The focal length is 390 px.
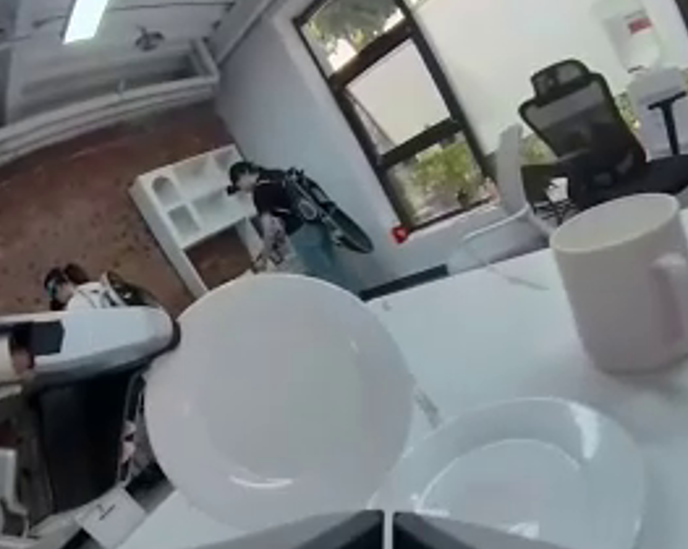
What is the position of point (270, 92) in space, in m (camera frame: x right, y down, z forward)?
(-0.668, -1.623, 3.418)

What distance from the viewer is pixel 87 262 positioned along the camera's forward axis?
2.73m

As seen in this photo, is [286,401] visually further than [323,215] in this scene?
No

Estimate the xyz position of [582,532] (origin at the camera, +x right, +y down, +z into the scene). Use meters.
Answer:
(0.104, 0.113, 0.133)

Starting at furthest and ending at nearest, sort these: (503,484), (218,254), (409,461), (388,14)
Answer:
1. (218,254)
2. (388,14)
3. (409,461)
4. (503,484)

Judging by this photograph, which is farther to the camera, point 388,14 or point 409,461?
point 388,14

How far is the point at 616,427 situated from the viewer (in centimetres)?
16.6

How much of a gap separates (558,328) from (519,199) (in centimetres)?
144.0

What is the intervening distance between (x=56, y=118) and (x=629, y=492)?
11.016 ft

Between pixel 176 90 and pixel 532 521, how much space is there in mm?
3775

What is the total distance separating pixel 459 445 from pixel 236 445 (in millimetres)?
140

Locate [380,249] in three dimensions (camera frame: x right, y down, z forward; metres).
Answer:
(0.320, -0.223, 3.474)

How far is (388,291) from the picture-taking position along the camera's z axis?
359.1 cm

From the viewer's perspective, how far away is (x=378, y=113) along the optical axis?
130.49 inches

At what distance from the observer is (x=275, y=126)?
353.8cm

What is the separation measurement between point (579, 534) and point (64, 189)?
351.5 centimetres

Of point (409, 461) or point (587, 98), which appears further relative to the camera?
point (587, 98)

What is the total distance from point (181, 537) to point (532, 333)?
0.37m

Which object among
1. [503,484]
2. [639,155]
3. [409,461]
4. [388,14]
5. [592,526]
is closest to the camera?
[592,526]

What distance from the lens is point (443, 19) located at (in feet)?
8.59

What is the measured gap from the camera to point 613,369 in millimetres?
215

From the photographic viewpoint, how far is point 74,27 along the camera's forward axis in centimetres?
180.8

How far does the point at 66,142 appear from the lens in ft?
9.24
